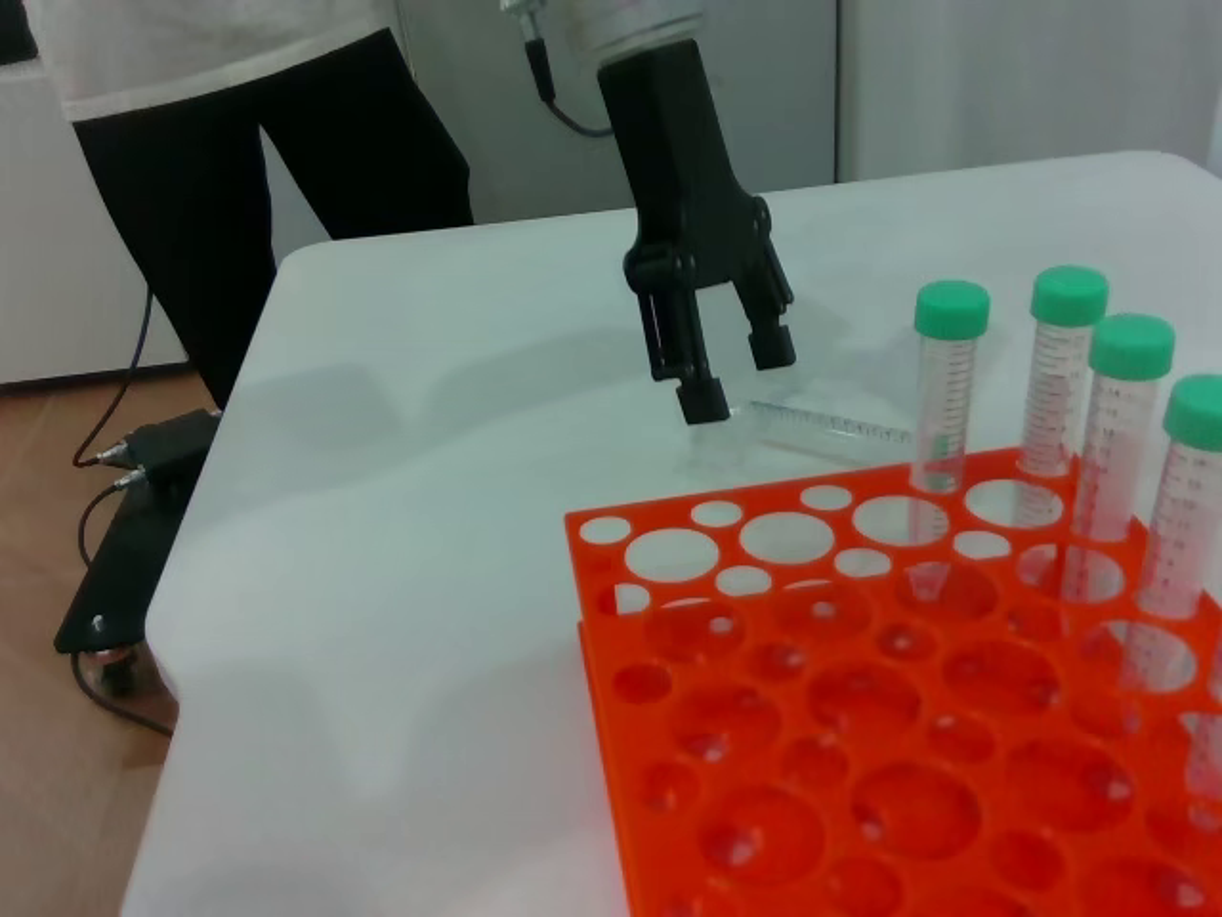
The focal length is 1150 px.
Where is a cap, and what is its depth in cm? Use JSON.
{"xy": [1131, 344], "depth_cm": 32.9}
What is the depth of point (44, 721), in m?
1.532
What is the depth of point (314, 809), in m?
0.370
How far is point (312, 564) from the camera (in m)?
0.478
